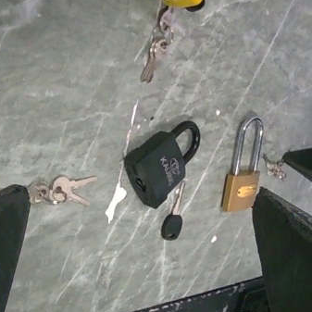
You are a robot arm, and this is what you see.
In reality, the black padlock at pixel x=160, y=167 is 52 millimetres wide.
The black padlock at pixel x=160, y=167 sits 355 millimetres from the camera.
